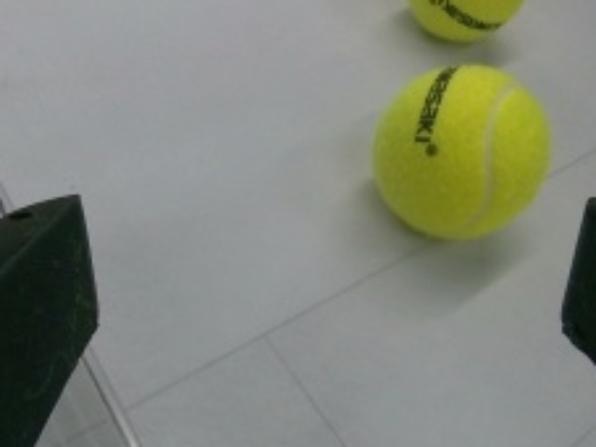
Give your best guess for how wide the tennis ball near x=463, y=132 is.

2.4 inches

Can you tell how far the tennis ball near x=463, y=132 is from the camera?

7.6 inches

